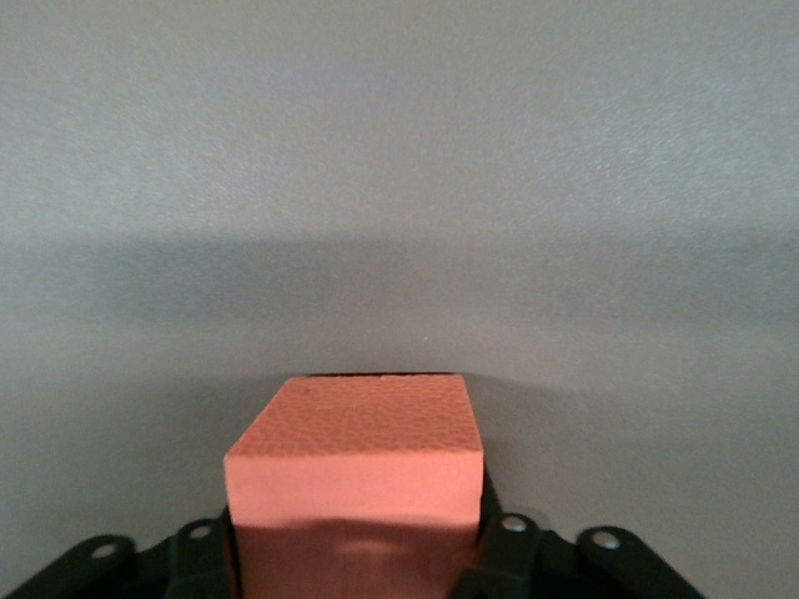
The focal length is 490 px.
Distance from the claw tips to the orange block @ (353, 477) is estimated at 5.2 cm.
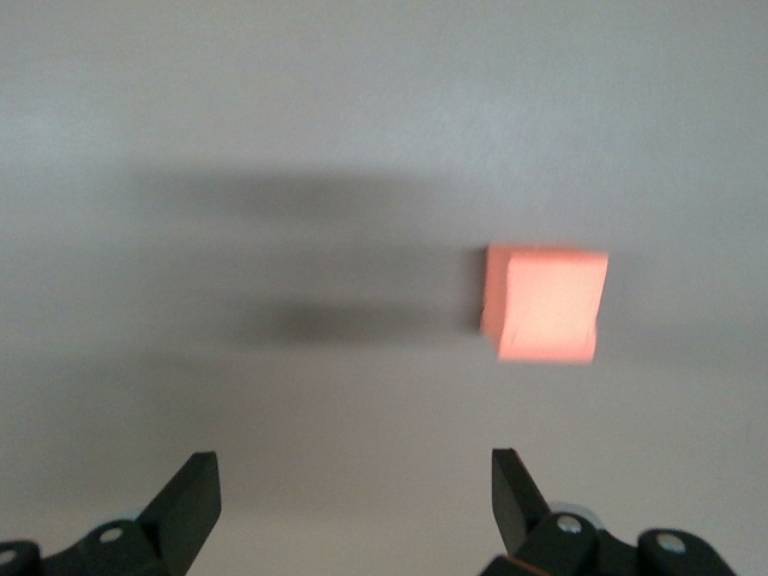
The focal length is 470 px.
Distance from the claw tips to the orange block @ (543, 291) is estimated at 16.6 cm.
